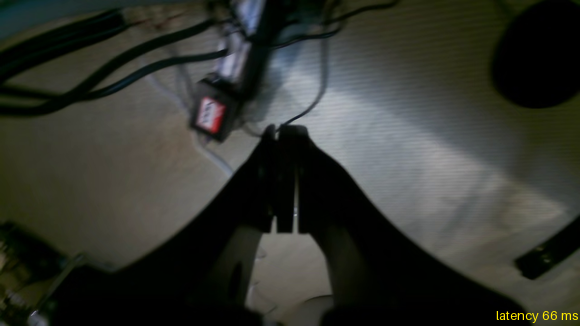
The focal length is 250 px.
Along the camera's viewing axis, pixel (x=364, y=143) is 0.561m out.
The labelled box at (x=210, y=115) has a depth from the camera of 0.532m.
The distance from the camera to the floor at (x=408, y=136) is 0.532m.
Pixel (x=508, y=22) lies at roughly 0.401m from the camera.
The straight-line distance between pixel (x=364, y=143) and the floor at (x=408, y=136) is 0.091m.
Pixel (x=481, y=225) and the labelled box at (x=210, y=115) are 0.704m apart.
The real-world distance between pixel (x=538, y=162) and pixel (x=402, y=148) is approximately 0.273m.
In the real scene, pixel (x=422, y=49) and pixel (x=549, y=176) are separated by 0.399m, point to point.
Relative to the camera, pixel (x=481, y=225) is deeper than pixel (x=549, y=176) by 0.096m.
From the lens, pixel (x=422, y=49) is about 0.443m away.
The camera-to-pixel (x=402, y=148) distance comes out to 0.548m.
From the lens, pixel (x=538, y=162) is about 0.509m away.
